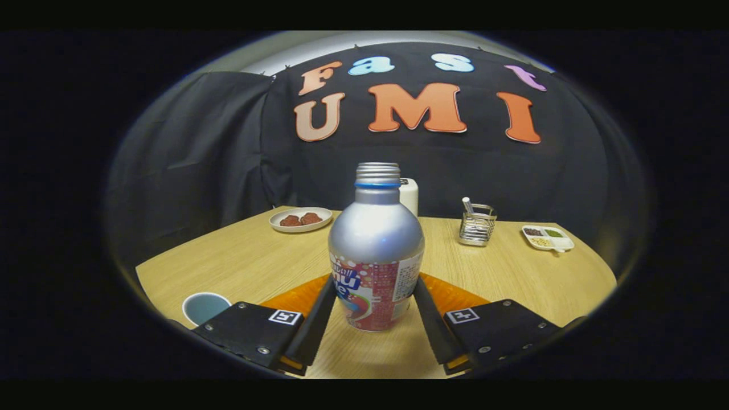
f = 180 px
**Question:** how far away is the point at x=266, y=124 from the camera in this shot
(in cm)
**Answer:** 88.0 cm

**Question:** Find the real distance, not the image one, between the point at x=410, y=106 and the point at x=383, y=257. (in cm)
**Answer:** 71.5 cm

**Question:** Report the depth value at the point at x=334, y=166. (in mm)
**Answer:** 805 mm

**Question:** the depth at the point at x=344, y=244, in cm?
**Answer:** 10.9 cm

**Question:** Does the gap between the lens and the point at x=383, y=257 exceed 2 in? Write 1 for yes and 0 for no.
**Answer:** 1

